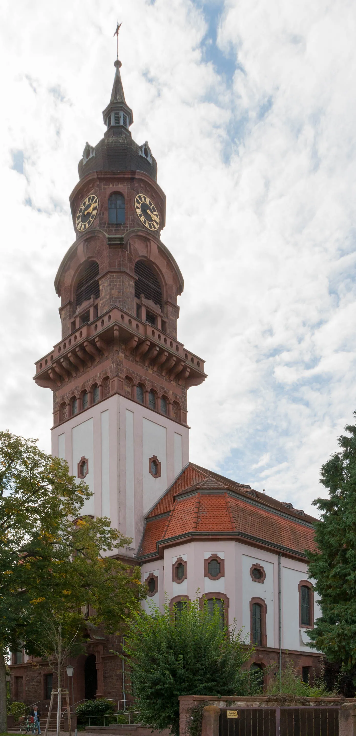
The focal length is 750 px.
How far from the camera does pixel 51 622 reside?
29062 mm

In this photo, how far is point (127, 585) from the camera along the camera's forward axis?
111ft

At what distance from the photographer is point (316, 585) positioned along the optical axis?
2661cm

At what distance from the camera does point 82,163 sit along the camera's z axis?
176 feet

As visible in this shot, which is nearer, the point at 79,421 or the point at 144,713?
the point at 144,713

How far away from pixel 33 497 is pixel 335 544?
1136 centimetres

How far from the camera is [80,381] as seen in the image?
145 ft

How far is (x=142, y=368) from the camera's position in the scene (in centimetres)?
4331

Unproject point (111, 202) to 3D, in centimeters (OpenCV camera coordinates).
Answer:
(-433, -1080, 4881)

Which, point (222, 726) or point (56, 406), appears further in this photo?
point (56, 406)

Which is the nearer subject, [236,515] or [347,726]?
[347,726]

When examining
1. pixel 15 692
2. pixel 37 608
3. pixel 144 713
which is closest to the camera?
pixel 144 713

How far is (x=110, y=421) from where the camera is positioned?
40.7m

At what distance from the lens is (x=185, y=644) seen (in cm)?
2098

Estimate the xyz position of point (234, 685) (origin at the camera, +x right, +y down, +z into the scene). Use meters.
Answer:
(1.58, 8.85, 20.80)

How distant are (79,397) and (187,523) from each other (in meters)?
12.2

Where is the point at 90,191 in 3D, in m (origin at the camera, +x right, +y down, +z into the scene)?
(-5.90, -11.87, 50.22)

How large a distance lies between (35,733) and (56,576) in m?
10.4

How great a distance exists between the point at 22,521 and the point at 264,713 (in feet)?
42.4

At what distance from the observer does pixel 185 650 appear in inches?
824

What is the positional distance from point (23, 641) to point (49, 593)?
965 cm

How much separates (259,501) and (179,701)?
20735mm

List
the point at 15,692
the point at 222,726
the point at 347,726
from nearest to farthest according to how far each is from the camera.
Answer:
the point at 347,726, the point at 222,726, the point at 15,692
